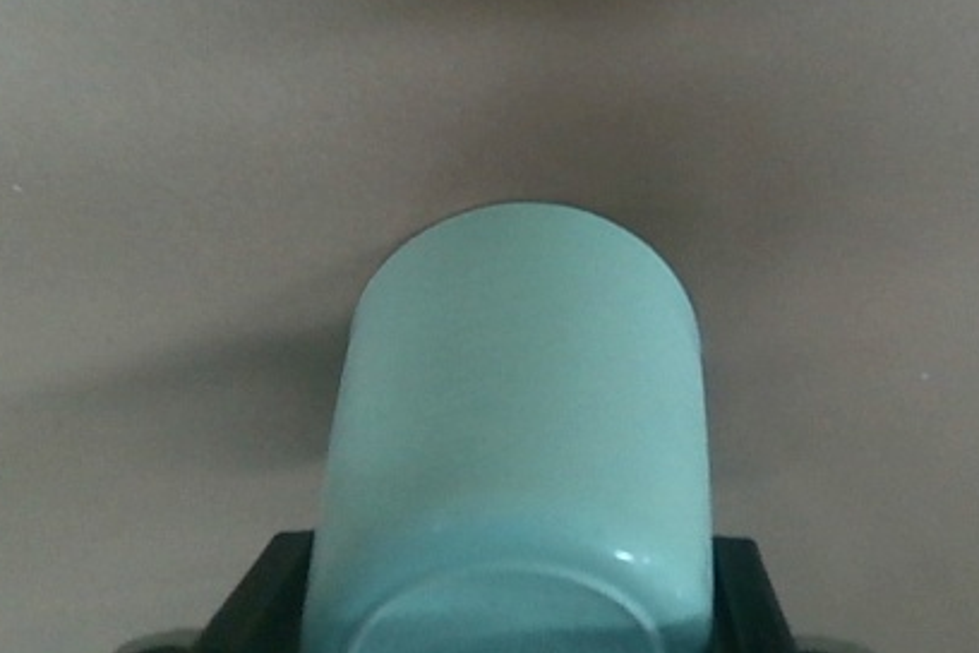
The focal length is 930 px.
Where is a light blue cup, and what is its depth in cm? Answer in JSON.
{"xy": [507, 634], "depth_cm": 12.4}
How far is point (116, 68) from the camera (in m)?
0.17
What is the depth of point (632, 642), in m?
0.12
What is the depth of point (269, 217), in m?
0.18
